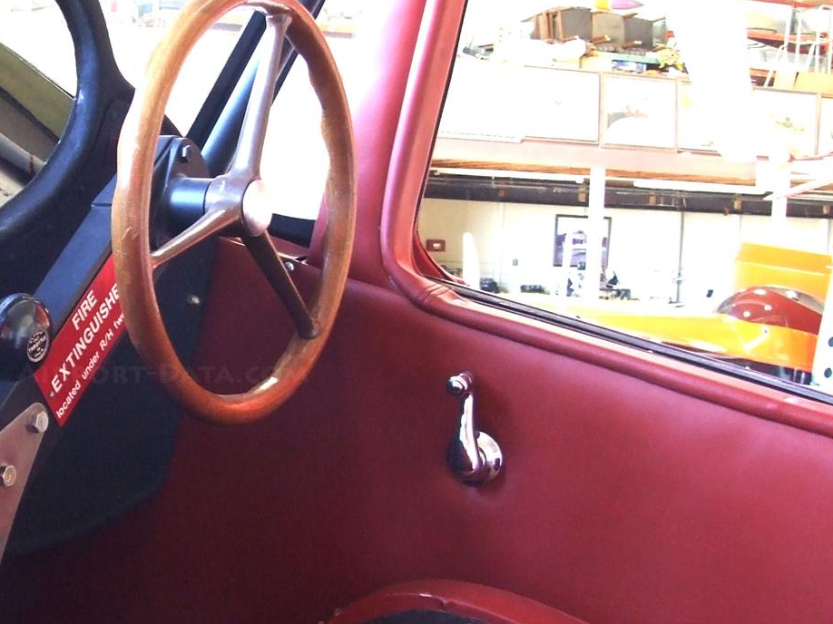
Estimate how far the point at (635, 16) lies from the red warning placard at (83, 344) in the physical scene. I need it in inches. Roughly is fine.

approx. 17 inches

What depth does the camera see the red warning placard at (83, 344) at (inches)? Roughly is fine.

approx. 41 inches

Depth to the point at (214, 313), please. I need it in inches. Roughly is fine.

approx. 50 inches

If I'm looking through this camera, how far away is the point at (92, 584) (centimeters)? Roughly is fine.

approx. 130 centimeters

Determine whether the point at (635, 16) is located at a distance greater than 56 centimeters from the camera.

yes

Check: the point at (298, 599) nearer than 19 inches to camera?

no

